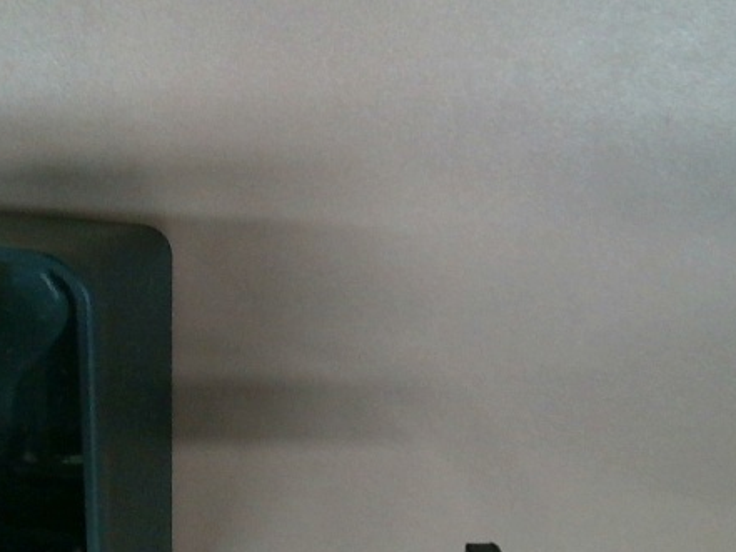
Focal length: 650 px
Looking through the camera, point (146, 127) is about 24.1 centimeters away.
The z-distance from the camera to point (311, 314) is 25.9 centimeters.
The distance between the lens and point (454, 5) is 23.3 centimeters.
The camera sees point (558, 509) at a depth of 27.8 centimeters.
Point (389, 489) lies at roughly 27.7 centimeters from the camera.
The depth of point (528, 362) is 26.3 centimeters.
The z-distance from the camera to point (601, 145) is 24.3 centimeters.
